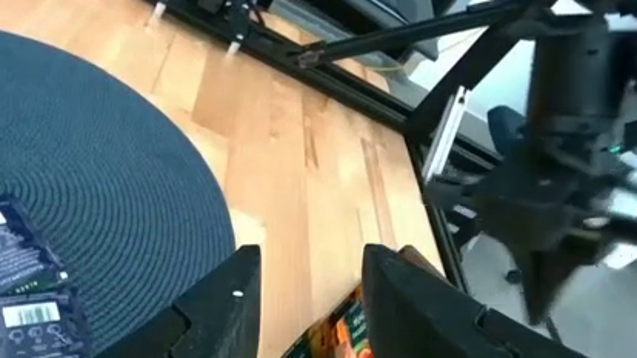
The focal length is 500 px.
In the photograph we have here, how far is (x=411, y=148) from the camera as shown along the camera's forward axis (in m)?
0.786

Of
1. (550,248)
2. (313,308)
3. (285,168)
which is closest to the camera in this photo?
(550,248)

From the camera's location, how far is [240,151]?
0.529 m

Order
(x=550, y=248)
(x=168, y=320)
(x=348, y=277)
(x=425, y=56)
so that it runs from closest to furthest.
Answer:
1. (x=168, y=320)
2. (x=550, y=248)
3. (x=348, y=277)
4. (x=425, y=56)

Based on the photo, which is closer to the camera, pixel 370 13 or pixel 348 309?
pixel 348 309

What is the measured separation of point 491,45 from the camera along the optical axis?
0.713 metres

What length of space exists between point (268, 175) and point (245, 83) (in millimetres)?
166

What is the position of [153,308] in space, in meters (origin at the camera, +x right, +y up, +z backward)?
(-0.117, -0.091, -0.341)

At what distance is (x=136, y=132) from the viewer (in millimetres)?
453

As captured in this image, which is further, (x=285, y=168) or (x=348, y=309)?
(x=285, y=168)

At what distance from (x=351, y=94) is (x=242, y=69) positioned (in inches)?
7.25

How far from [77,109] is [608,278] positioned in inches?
140.89

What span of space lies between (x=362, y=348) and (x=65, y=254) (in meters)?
0.215

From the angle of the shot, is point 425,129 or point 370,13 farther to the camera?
point 370,13

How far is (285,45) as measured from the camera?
2.366 ft

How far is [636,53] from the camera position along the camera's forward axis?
1.031 ft

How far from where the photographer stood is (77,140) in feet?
1.324

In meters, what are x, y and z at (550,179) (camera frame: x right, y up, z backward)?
(0.140, 0.000, -0.319)

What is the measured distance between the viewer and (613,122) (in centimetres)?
32.6

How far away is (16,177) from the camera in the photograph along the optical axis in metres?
0.346

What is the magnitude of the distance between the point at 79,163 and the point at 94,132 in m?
0.044

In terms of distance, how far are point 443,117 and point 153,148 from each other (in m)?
0.463

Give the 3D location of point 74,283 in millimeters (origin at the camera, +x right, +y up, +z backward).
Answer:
(-164, -70, -319)
